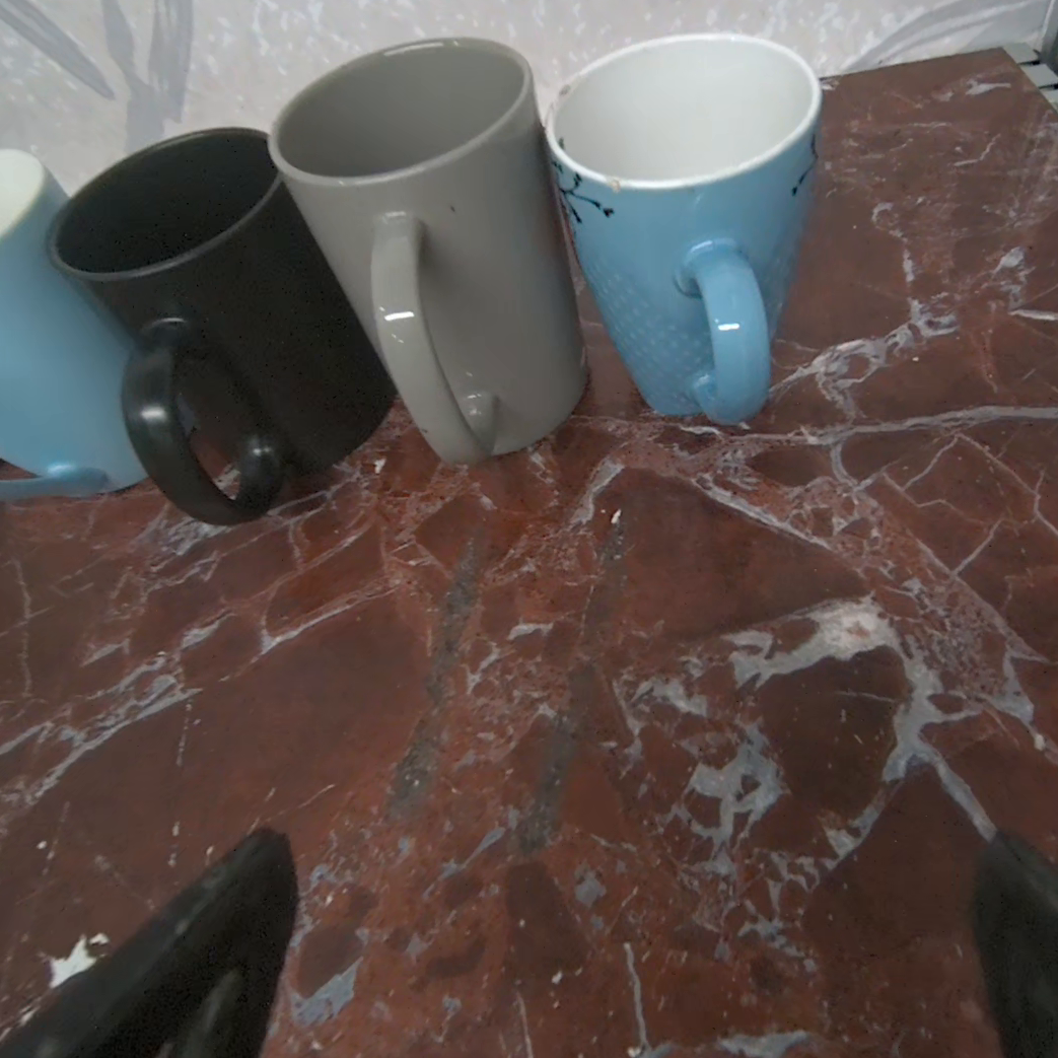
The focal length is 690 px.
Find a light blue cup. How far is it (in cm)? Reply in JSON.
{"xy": [684, 123], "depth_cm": 23.6}
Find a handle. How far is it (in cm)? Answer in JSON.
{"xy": [461, 427], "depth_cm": 20.0}
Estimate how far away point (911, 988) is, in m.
0.162
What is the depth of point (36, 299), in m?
0.225
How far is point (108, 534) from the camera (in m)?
0.276
